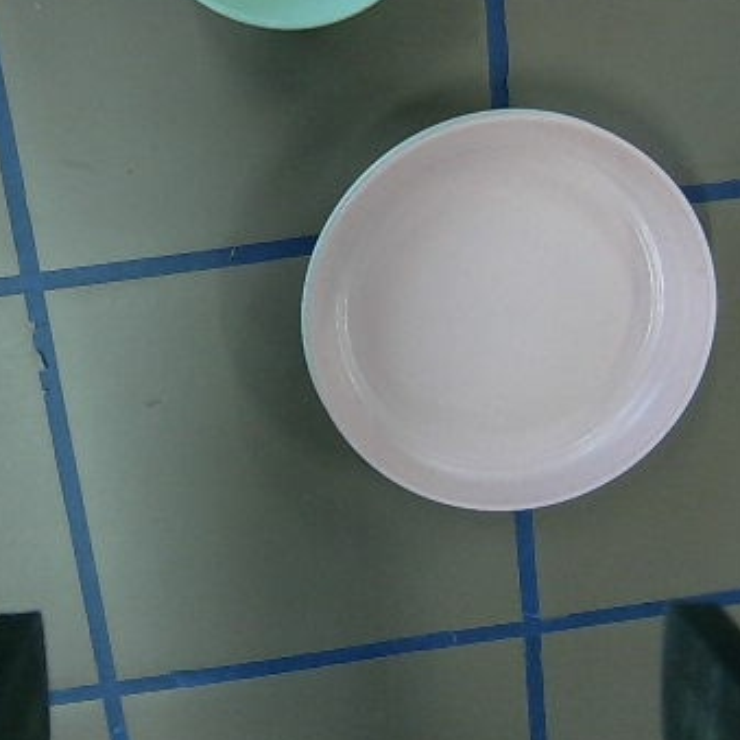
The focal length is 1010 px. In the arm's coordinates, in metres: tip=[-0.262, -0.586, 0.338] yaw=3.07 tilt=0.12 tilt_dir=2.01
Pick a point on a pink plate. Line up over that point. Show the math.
Pink plate: pixel (509, 291)
Where the gripper would land: (256, 230)
Error right in the image ≈ 0.128 m
Error up in the image ≈ -0.035 m
Image right, in the arm's axes = (cos(yaw), sin(yaw)) = (cos(3.07), sin(3.07)) = (-0.997, 0.072)
Image up, in the arm's axes = (-sin(yaw), cos(yaw)) = (-0.072, -0.997)
Move = error right · image right + error up · image up = 0.128 · (-0.997, 0.072) + (-0.035) · (-0.072, -0.997) = (-0.125, 0.044) m
New position = tip + move = (-0.262, -0.586) + (-0.125, 0.044) = (-0.387, -0.542) m
Distance to move = √((-0.125)² + 0.044²) = 0.133 m
Lined up to begin with (within 0.02 m)? 0.133 ≥ 0.02, so no
